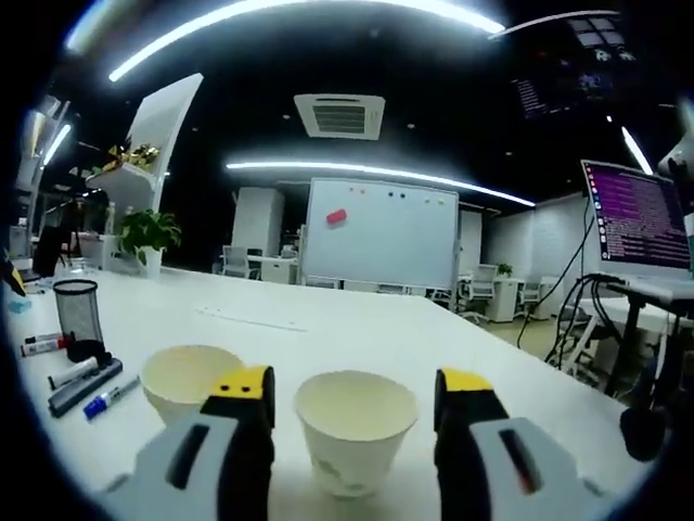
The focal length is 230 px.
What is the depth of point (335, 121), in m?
2.314
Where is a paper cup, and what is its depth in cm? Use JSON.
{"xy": [358, 415], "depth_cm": 10.2}
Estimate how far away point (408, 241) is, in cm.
127.2
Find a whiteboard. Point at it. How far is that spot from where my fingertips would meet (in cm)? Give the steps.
Where the fingertips would meet: at (376, 354), depth ≈ 12.8 cm
Whiteboard: at (396, 238), depth ≈ 127.4 cm
Forward = object depth − fingertip depth = 127.4 − 12.8 = 114.6 cm
Right of the fingertips ≈ 20.8 cm
Down from the fingertips ≈ -18.5 cm
Total distance = √(forward² + right² + down²) = √(114.6² + 20.8² + (-18.5)²) = 117.9 cm
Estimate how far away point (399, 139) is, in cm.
283.0
